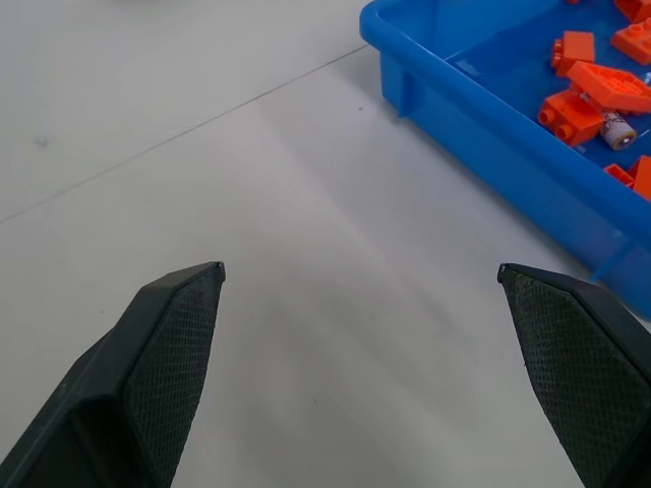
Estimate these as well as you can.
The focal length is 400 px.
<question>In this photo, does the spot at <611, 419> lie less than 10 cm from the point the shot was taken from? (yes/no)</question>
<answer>Yes</answer>
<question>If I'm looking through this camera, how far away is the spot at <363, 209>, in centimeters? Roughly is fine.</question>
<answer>About 22 cm</answer>
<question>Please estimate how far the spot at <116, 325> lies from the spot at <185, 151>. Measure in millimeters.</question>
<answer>About 204 mm</answer>
